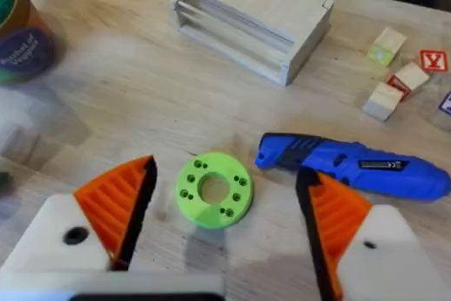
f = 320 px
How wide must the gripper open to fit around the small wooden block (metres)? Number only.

0.032

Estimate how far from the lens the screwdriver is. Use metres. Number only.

0.333

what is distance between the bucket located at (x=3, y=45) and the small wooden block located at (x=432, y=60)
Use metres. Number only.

0.519

